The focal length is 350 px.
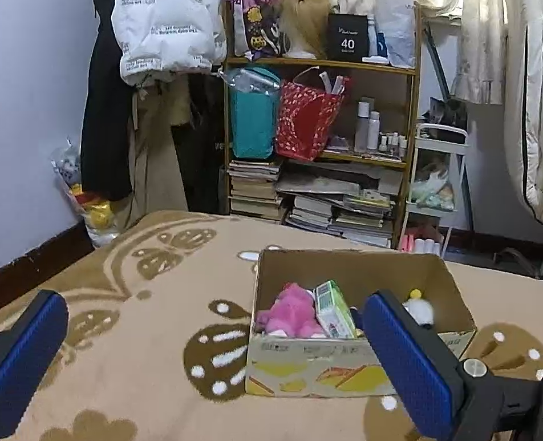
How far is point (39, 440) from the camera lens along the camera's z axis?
0.256m

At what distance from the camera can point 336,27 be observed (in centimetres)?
104.3

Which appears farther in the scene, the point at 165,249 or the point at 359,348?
the point at 165,249

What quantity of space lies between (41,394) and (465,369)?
1.392 feet

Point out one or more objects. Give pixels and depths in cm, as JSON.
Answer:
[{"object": "open cardboard box", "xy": [341, 367], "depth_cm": 33.1}, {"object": "yellow pom", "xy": [416, 294], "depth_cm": 45.5}, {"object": "beige patterned blanket", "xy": [153, 390], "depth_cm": 35.2}, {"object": "green tissue pack", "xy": [335, 310], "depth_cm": 33.8}, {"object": "shelf", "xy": [363, 158], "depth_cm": 118.9}, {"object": "pink plush toy", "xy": [292, 310], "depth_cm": 34.7}]

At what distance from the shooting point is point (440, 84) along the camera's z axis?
4.054 ft

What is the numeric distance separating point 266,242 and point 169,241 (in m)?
0.188

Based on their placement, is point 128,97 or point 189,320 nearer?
point 189,320

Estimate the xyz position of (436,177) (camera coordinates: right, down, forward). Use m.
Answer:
(0.605, -0.141, 1.174)

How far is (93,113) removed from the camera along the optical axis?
107.1cm

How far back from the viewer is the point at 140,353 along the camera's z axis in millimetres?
396

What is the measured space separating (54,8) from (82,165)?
2.101 ft

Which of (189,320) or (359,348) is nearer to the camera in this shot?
(359,348)

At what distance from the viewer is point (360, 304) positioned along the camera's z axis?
0.472m

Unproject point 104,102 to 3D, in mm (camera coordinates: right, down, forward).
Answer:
(-567, -401, 1060)

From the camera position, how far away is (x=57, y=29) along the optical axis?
100.8cm

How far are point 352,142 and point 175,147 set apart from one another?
683 millimetres

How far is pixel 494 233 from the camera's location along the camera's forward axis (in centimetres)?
139.7
